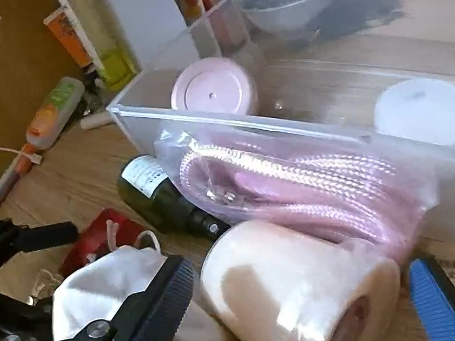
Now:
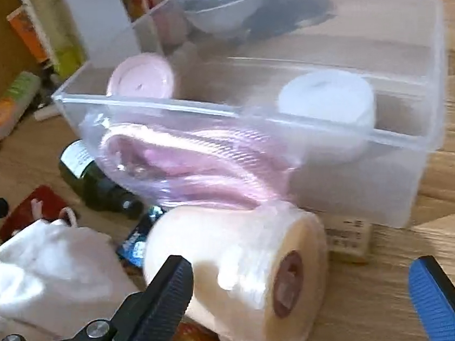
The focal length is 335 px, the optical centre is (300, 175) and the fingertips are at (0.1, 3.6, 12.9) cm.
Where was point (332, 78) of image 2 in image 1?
[428, 88]
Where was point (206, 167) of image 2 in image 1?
[310, 196]
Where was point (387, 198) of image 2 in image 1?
out of view
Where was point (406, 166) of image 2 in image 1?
out of view
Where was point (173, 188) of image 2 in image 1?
[271, 216]
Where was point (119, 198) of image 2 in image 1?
[201, 221]
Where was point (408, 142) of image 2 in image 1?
out of view
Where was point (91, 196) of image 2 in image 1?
[163, 217]
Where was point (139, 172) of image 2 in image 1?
[231, 199]
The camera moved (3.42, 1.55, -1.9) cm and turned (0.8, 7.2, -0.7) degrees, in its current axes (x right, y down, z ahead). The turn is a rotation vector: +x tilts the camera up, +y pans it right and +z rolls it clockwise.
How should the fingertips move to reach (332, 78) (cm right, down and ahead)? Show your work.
In image 1: (428, 88)
Lens distortion: too large to triangulate
Estimated depth ≈ 22.2 cm
Right of the camera ≈ 2.3 cm
Down from the camera ≈ -6.7 cm
Offset = (right, down, depth) - fingertips = (2.3, -6.7, 22.2) - (0.1, 3.6, 12.9) = (2.2, -10.3, 9.3) cm
Between the fingers? no
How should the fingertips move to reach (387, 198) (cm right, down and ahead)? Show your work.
In image 1: out of view, so can't triangulate
Estimated depth ≈ 16.1 cm
Right of the camera = (x - centre x) * depth / focal length = (387 - 300) * 16.1 / 335 = 4.2 cm
Down from the camera = (y - centre y) * depth / focal length = (198 - 175) * 16.1 / 335 = 1.1 cm
Offset = (right, down, depth) - fingertips = (4.2, 1.1, 16.1) - (0.1, 3.6, 12.9) = (4.1, -2.5, 3.2) cm
Between the fingers? no
